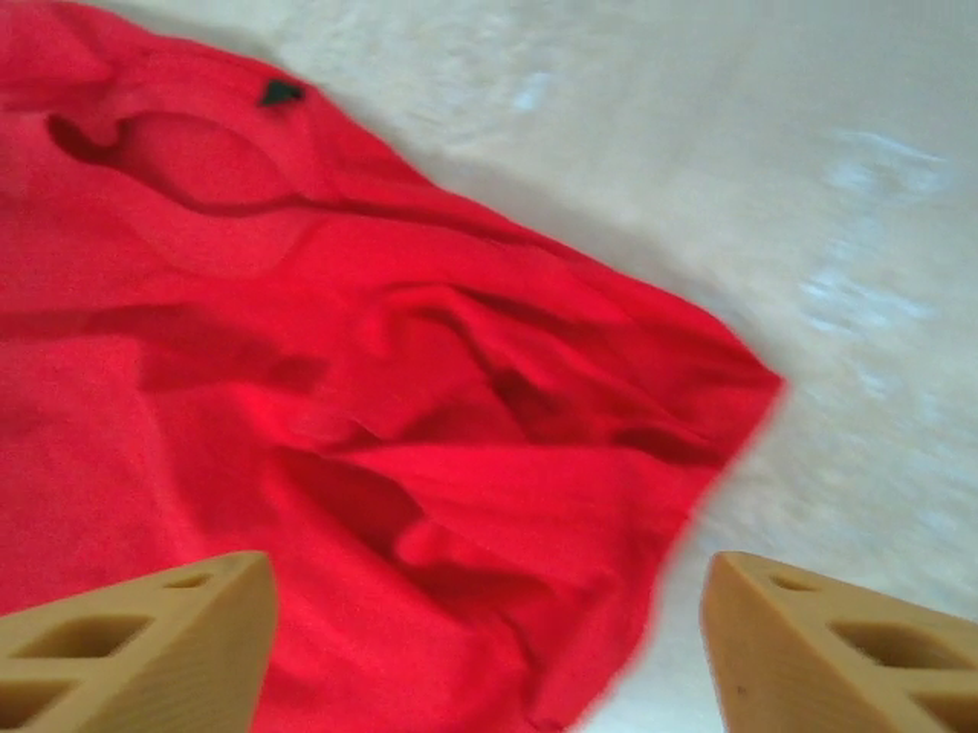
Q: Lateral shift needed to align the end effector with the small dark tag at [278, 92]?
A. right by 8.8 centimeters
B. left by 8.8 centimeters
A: B.
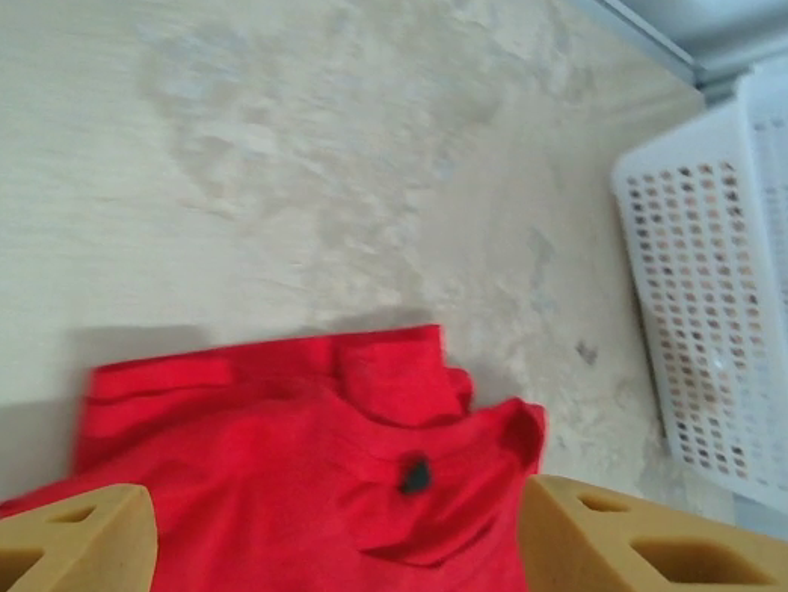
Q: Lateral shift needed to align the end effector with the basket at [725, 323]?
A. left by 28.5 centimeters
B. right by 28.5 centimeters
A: B.
